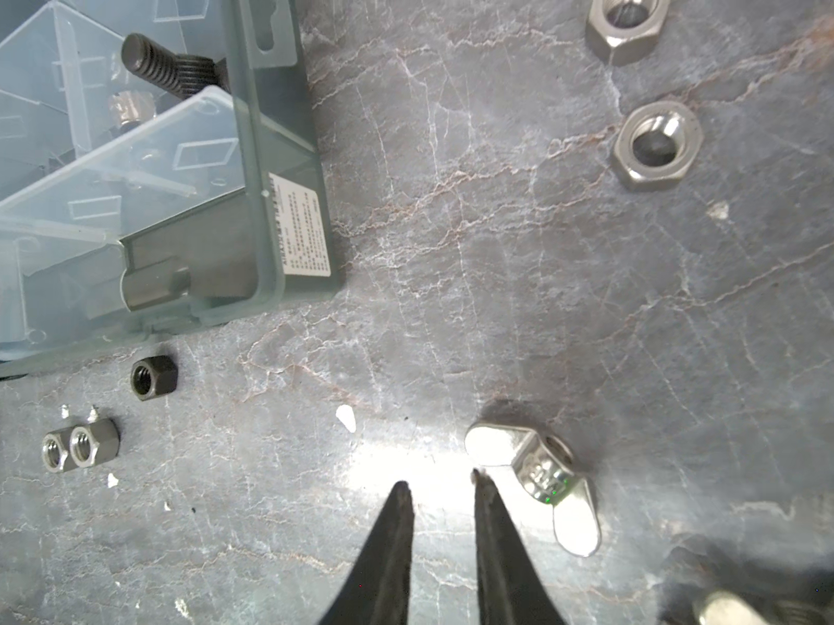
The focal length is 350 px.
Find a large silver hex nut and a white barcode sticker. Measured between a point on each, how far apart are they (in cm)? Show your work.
Large silver hex nut: at (625, 22), depth ≈ 12.5 cm
White barcode sticker: at (298, 209), depth ≈ 13.8 cm
Difference in the image plane ≈ 13.4 cm
Depth difference = 13.8 - 12.5 = 1.3 cm
Straight-line distance = √(difference in the image plane² + depth difference²) = √(13.4² + 1.3²) = 13.5 cm
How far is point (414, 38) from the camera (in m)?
0.151
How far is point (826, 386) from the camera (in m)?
0.108
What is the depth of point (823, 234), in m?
0.108
